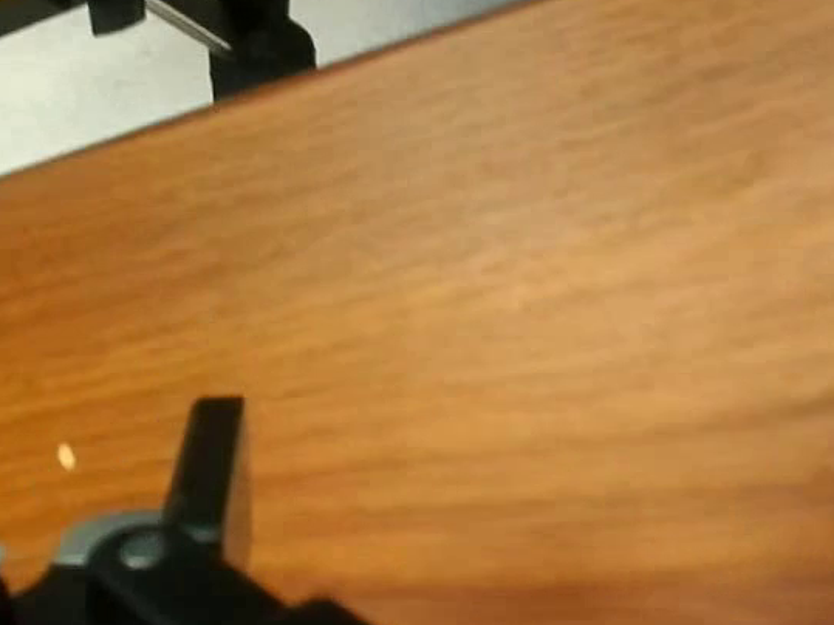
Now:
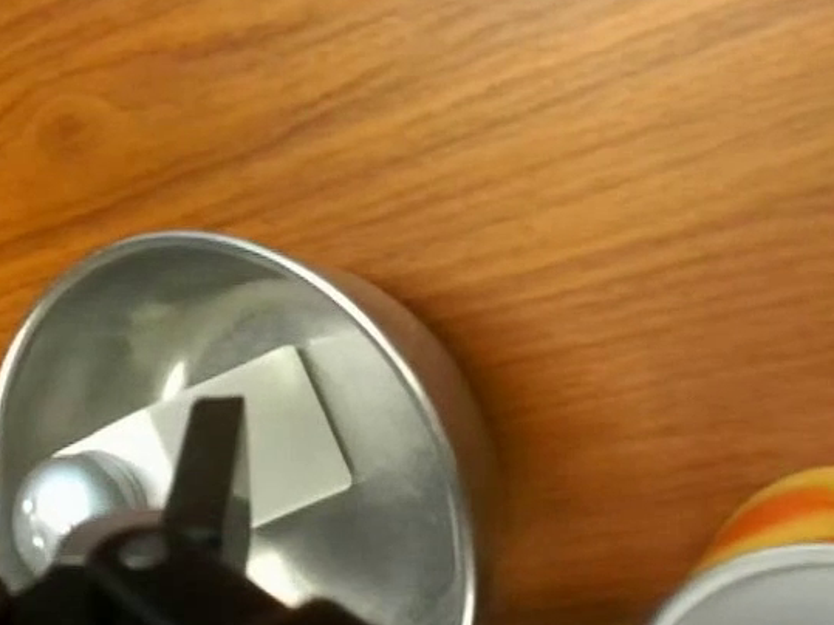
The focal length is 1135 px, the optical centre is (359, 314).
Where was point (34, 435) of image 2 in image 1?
out of view
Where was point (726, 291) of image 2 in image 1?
out of view
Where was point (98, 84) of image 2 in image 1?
hidden
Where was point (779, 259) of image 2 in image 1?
out of view
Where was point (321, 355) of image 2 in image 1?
out of view
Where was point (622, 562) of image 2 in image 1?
out of view
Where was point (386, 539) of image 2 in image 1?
out of view
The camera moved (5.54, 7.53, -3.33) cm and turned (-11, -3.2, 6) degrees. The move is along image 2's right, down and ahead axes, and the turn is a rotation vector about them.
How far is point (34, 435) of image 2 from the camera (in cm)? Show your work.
In image 1: out of view, so can't triangulate
Depth by eye ≈ 27.1 cm
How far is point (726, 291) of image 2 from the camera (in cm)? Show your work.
In image 1: out of view, so can't triangulate
Depth by eye ≈ 22.8 cm
